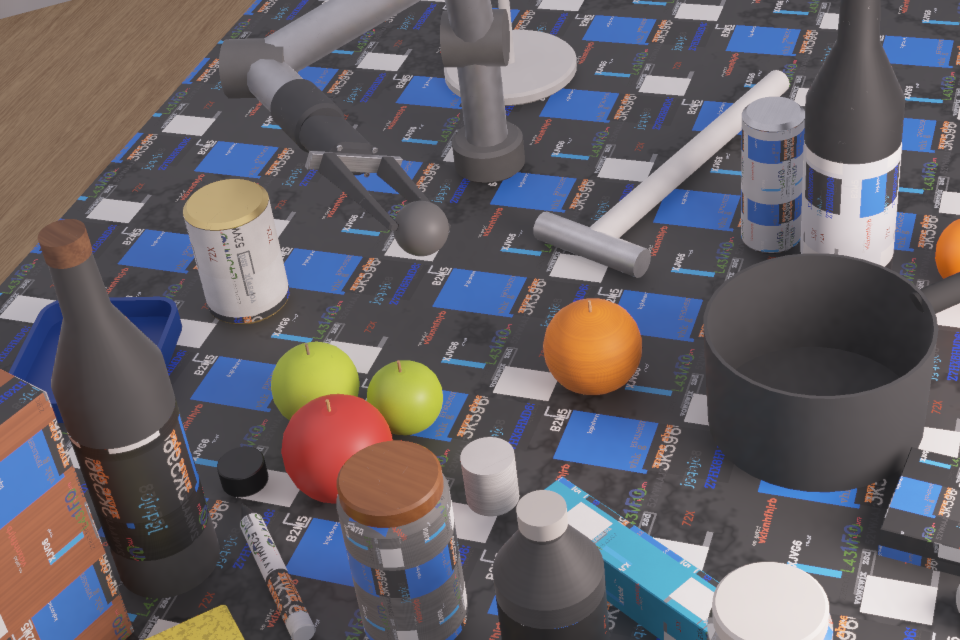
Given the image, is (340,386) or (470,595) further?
(340,386)

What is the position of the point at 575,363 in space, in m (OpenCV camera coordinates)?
(0.074, 0.034, 1.221)

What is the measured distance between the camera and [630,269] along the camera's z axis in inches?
53.76

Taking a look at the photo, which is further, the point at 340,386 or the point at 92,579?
the point at 340,386

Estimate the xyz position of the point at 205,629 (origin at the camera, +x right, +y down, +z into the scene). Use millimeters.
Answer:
(-188, 212, 1073)

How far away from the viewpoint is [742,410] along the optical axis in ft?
3.74

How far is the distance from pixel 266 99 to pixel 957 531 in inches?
26.43

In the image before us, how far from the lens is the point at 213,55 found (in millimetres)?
1776

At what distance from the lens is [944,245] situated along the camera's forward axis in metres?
1.29

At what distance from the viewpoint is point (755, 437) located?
3.764 ft

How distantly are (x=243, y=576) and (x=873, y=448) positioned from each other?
0.47 meters

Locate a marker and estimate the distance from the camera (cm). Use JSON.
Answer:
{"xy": [276, 575], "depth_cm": 112.3}

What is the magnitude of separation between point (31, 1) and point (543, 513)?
2945mm

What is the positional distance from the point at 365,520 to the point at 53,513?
0.670 feet

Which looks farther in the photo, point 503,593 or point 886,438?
point 886,438

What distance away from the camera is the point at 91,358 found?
101.6 centimetres

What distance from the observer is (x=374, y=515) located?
38.90 inches

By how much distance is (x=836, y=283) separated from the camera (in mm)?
1234
